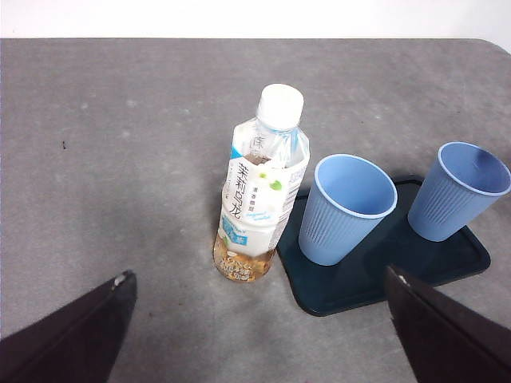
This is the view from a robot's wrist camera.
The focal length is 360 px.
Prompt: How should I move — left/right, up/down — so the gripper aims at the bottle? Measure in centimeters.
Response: 0.4 cm right and 0.1 cm up, then it's aligned.

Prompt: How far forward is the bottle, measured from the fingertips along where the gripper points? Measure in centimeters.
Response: I'd say 14.7 cm.

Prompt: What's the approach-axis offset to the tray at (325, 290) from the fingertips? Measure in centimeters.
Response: 21.9 cm in the pointing direction.

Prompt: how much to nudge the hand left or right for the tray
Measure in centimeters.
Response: Maybe 6.7 cm right.

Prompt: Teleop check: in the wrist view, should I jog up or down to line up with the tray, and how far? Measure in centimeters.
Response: 16.2 cm down relative to the gripper axis.

